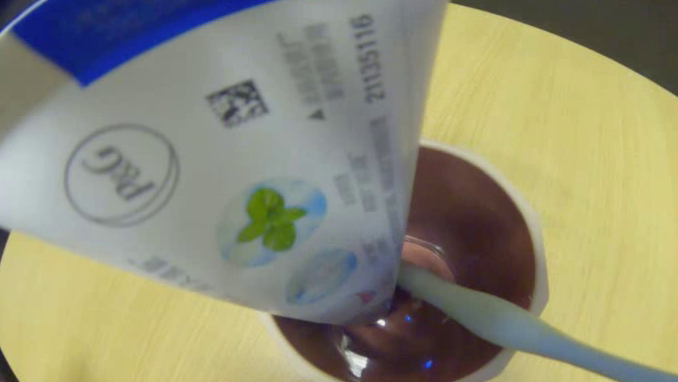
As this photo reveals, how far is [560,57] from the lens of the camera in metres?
0.240

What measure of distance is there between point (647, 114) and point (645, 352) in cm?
25.8

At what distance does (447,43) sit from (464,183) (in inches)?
8.71

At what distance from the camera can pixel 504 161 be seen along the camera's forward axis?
7.43 inches

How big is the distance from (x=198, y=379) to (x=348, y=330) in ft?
0.375

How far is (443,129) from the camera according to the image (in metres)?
0.208

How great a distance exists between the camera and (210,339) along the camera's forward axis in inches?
6.50

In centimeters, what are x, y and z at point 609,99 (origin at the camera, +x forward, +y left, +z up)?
(20.9, -24.3, 11.1)

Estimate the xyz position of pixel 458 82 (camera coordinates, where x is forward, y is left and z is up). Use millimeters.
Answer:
(229, -90, 101)

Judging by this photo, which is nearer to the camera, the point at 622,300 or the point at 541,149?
the point at 622,300

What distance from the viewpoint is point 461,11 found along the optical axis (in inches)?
11.43

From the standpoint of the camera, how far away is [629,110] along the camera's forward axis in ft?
0.661

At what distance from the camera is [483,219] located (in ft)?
0.361

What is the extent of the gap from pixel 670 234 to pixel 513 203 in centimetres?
20.1

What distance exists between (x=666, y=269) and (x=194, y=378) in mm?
339

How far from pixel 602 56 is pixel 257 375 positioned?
0.474 m

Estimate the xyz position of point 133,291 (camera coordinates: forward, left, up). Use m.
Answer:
(0.189, 0.156, -0.075)

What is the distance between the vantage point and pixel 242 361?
155 millimetres

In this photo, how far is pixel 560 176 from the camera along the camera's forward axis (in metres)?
0.178

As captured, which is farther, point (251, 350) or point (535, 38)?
point (535, 38)
